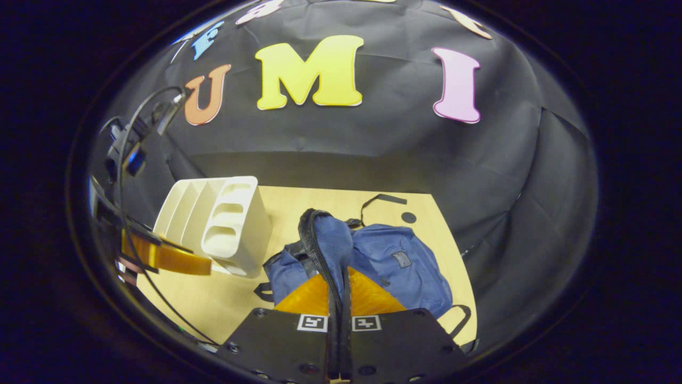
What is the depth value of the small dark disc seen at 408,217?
0.574 m

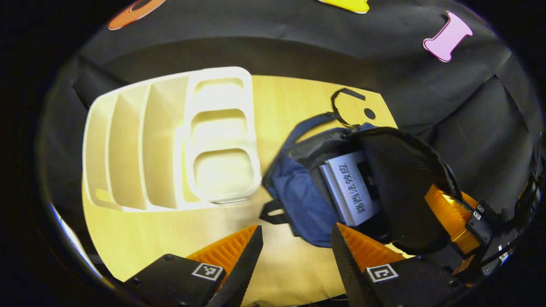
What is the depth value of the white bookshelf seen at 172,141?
0.373 m

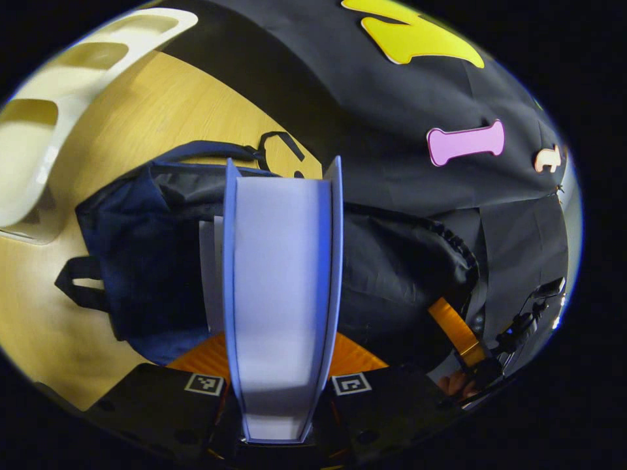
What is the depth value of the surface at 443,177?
0.578 m

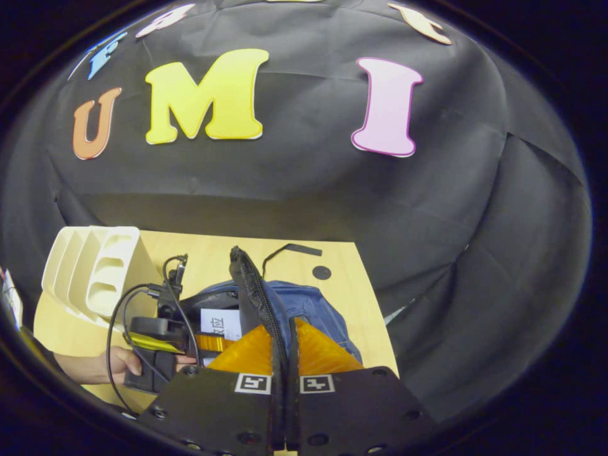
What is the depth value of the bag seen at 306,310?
0.433 m

